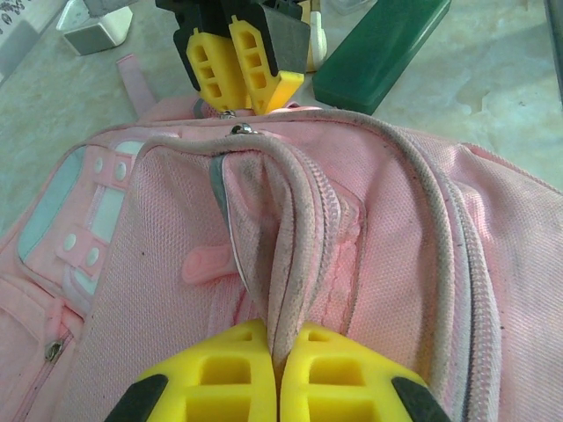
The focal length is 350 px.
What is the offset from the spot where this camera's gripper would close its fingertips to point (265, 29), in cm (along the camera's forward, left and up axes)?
(9.7, 0.7, 13.7)

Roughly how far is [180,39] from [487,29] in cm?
34.0

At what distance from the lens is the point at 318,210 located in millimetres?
81

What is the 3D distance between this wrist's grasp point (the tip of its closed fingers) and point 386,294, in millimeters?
33

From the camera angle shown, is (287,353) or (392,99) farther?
(392,99)

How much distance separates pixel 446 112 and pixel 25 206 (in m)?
0.453

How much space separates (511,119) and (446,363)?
0.311 meters

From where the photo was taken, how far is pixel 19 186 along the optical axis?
39.7 centimetres

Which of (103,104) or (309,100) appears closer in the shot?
(309,100)

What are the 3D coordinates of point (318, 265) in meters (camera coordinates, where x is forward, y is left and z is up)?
(0.078, -0.009, -0.011)

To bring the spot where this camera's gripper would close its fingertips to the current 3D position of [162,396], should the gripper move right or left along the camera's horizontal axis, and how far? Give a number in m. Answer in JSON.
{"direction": "left", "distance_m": 0.020}

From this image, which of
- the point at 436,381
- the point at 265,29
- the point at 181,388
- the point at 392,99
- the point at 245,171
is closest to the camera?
the point at 181,388

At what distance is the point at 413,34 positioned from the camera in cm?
35.6

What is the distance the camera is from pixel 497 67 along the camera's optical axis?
1.127 feet

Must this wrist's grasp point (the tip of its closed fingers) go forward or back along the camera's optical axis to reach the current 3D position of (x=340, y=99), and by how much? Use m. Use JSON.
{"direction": "forward", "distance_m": 0.250}

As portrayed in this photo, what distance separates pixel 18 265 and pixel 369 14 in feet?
1.369

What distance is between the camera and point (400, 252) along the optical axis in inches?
4.02

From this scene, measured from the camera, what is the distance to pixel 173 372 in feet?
0.216

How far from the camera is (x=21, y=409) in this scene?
21.1 centimetres

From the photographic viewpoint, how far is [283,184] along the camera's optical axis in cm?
8.8

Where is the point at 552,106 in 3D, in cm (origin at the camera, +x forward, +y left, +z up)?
(31.0, -25.1, 9.7)

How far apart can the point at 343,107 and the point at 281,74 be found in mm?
163

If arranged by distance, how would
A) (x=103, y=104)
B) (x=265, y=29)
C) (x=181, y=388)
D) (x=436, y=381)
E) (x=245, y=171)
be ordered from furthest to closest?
(x=103, y=104), (x=265, y=29), (x=245, y=171), (x=436, y=381), (x=181, y=388)

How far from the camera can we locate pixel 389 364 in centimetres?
6.8

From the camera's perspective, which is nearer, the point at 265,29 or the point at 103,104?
the point at 265,29

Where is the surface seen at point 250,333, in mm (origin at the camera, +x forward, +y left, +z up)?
(83, 6, -29)

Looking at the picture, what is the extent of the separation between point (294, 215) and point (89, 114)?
44.6 centimetres
